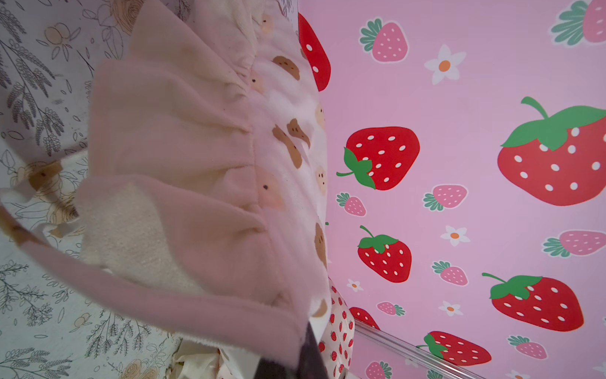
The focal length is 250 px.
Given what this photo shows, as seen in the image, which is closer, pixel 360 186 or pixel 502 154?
pixel 502 154

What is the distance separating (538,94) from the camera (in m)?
0.437

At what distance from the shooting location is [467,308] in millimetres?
748

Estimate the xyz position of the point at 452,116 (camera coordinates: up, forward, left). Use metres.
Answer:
(0.139, 0.516, -0.302)

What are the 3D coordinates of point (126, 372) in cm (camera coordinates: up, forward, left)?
(-21.8, 31.2, 22.6)

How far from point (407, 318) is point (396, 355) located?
167 mm

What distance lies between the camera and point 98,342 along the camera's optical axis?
0.882 feet

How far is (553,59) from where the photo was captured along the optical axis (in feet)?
1.339

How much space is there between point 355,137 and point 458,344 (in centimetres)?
72.6

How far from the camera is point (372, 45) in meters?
0.513

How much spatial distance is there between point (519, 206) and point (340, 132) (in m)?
0.414

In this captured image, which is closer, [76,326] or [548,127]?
[76,326]

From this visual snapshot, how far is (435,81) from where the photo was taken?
496 mm

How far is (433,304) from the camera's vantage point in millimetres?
802

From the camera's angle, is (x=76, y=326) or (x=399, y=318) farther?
(x=399, y=318)

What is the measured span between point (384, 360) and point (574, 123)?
87.0cm

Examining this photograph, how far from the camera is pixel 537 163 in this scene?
493mm
